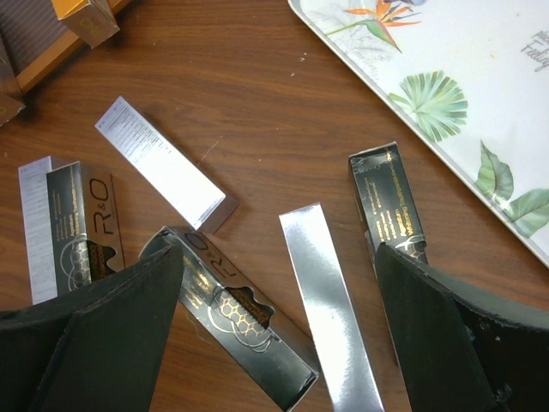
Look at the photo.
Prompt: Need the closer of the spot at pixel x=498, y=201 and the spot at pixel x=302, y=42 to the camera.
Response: Of the spot at pixel x=498, y=201 and the spot at pixel x=302, y=42, the one in front from the camera's view is the spot at pixel x=498, y=201.

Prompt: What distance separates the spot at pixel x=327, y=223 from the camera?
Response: The spot at pixel x=327, y=223 lies at roughly 11.1 inches from the camera.

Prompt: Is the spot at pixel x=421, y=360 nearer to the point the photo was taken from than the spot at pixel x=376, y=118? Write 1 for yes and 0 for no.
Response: 1

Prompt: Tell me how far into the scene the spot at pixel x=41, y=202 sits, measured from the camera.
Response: The spot at pixel x=41, y=202 has a depth from the camera of 14.0 inches.

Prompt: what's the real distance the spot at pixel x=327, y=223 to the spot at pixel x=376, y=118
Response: The straight-line distance between the spot at pixel x=327, y=223 and the spot at pixel x=376, y=118 is 4.9 inches.

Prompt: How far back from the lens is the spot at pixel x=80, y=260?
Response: From the viewpoint of this photo, the spot at pixel x=80, y=260 is 12.7 inches away.

